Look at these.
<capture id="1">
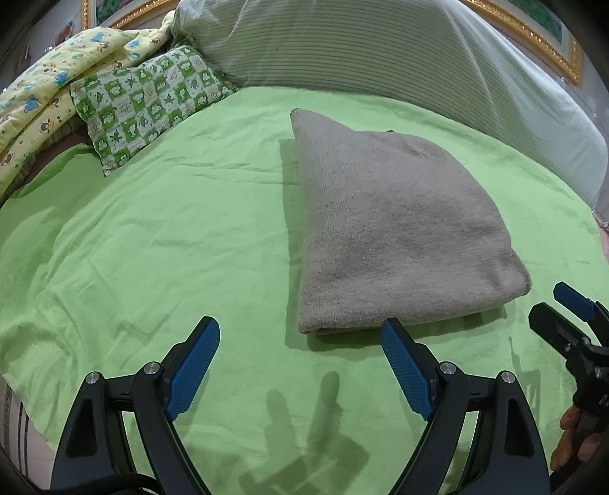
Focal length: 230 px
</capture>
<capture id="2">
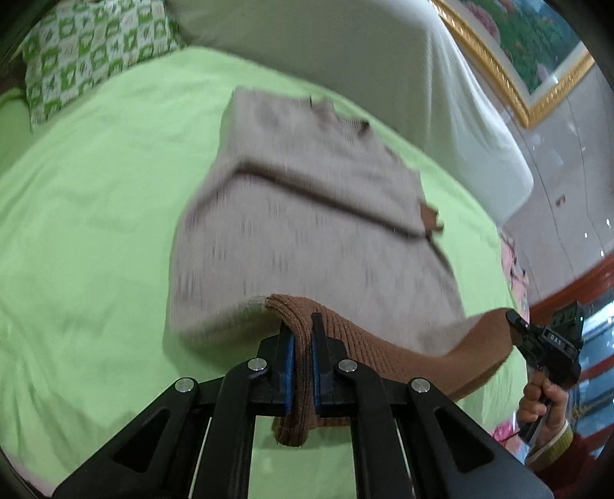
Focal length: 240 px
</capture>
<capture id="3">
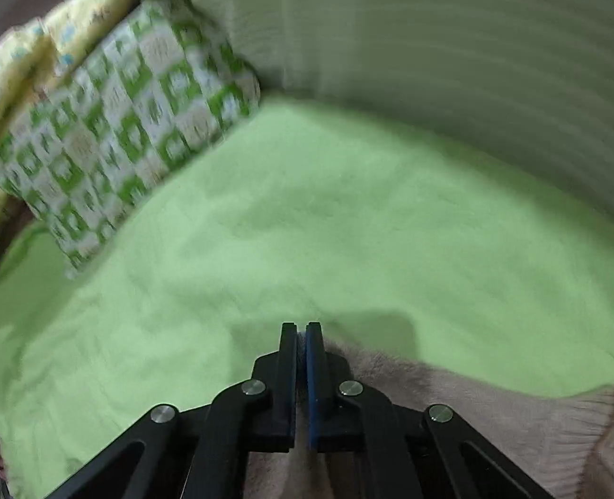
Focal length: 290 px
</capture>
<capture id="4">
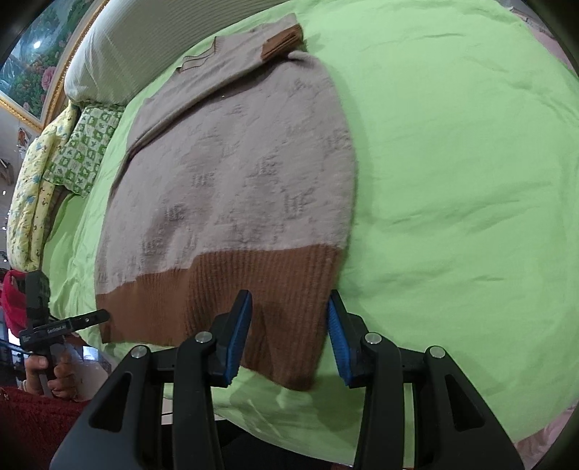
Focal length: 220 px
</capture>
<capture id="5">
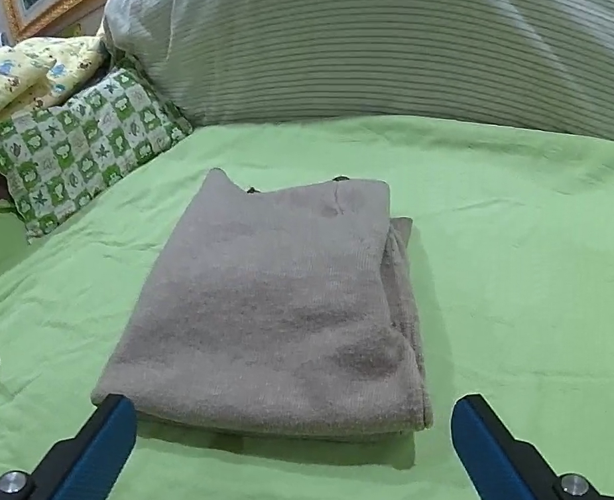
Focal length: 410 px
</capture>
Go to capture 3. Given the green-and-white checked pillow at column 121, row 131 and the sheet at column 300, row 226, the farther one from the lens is the green-and-white checked pillow.
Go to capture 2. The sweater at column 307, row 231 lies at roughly 0.30 meters from the camera.
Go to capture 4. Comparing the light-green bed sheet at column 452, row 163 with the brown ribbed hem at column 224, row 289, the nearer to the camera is the light-green bed sheet.
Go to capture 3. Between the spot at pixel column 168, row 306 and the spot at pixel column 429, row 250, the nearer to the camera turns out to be the spot at pixel column 429, row 250.
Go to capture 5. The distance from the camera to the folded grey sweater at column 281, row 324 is 0.26 meters.
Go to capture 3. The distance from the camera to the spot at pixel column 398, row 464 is 0.05 meters.
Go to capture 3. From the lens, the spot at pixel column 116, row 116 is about 0.22 meters away.
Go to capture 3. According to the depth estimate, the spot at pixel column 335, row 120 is 0.20 meters from the camera.
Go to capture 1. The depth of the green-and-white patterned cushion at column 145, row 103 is 0.34 meters.
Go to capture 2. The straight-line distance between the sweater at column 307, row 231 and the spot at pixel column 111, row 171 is 0.25 meters.
